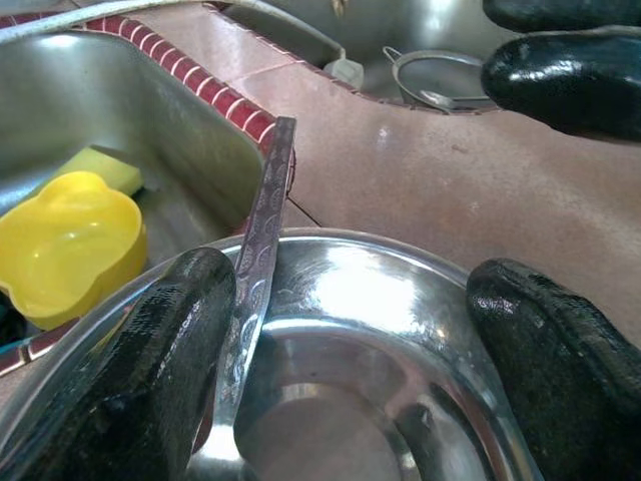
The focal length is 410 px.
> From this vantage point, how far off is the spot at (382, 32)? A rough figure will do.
0.61 m
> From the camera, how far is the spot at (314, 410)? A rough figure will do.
0.13 m
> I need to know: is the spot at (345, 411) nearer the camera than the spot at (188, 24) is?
yes
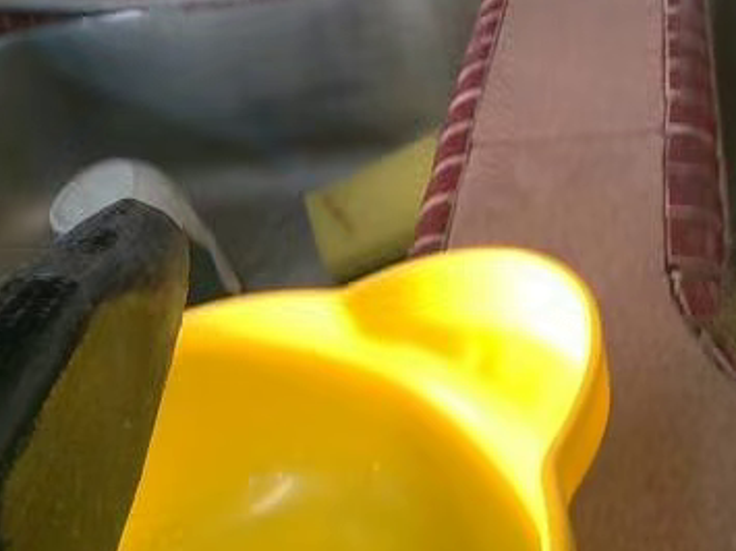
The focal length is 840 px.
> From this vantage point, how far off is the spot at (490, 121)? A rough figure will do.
0.29 m
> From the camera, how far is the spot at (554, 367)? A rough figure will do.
0.13 m
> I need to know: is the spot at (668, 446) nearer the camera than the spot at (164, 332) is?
no
